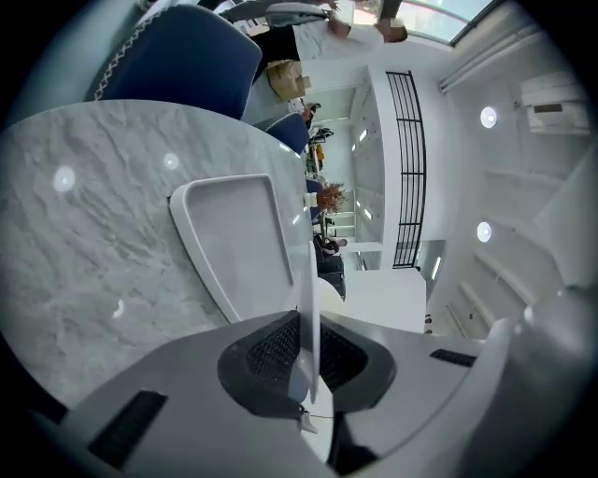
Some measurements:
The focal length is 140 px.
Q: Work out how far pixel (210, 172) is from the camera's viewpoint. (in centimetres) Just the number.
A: 19.5
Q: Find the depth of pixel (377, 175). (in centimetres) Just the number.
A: 354.9
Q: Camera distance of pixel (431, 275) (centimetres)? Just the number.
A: 400.2
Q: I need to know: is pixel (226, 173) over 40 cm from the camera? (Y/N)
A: N.
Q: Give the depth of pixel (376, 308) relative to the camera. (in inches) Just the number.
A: 113.5
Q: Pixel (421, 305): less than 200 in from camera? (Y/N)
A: Y.
